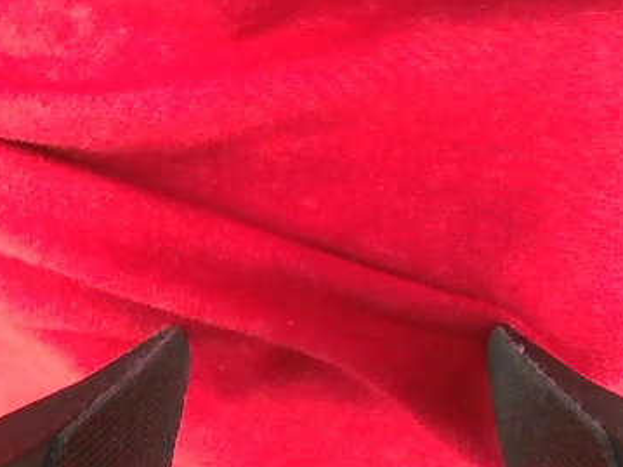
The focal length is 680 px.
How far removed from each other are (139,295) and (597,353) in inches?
3.95

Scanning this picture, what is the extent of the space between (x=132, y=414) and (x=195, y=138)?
58 mm

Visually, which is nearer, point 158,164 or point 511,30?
point 511,30

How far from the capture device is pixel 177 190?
0.15 m

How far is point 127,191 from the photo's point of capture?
0.15 metres

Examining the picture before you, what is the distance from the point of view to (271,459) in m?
0.17

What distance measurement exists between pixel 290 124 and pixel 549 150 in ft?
0.17

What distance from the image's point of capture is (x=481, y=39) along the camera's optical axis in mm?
126

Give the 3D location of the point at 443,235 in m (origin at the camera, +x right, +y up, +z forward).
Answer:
(0.028, 0.000, 0.143)

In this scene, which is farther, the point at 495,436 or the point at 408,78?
the point at 495,436

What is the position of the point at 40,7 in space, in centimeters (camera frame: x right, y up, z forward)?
(-5.4, 4.5, 14.0)

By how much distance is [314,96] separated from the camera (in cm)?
13.4

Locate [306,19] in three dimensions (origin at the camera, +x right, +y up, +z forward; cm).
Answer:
(-0.1, 4.2, 13.5)

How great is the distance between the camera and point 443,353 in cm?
15.4

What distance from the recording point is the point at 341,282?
149 mm

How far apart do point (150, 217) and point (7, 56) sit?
44 mm

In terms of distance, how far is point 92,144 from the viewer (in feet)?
0.48

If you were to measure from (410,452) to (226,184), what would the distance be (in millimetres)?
81

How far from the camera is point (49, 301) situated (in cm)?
16.1

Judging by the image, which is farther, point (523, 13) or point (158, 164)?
point (158, 164)

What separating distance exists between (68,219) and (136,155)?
0.84 inches
